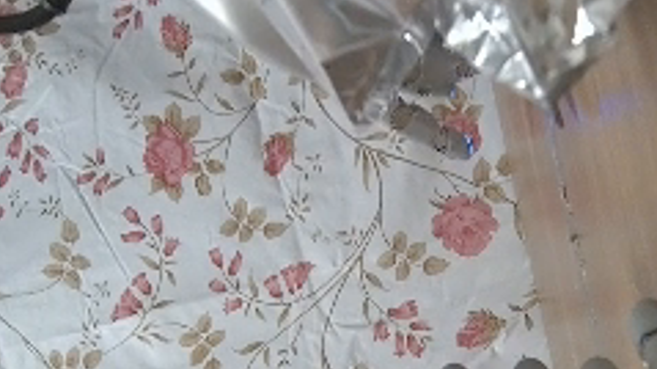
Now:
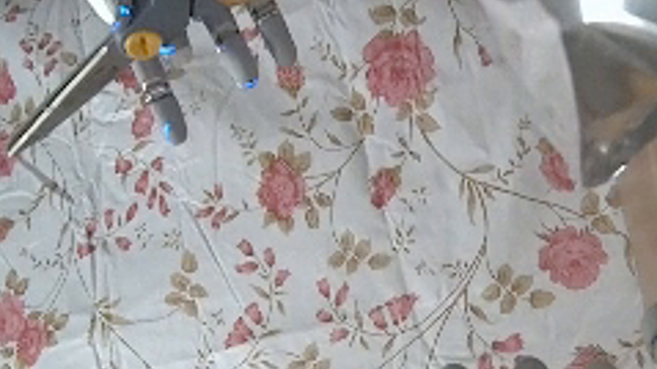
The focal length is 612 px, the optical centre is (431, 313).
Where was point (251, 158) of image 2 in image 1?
[134, 121]
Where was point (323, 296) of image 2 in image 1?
[215, 265]
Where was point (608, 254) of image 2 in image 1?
[499, 221]
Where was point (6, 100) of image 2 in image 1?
out of view
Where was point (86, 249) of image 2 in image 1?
out of view
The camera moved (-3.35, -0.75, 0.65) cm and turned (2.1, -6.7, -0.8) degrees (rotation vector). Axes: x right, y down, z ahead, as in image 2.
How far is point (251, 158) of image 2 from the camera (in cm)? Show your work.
Same point in image 1: (134, 121)
Lens distortion: small, but non-square pixels can throw off triangulation
Estimated depth ≈ 70.4 cm
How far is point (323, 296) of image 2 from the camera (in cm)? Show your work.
Same point in image 1: (215, 265)
Lens distortion: small
With the camera's turn undone = (215, 265) rotated by (-2.1, 6.7, 0.8) degrees = (294, 286)
Parallax in x = 294 − 323 = -29 px
Pixels from centre = 294 − 431 = -137 px
Depth = (focal length × move right − pixels from centre × move ahead) ÷ parallax = (612 × (-3.35) − (-137) × 0.65) ÷ (-29) = (-2050.2 − (-89.05)) ÷ (-29) = -1961.15 ÷ (-29) = 67.6 cm
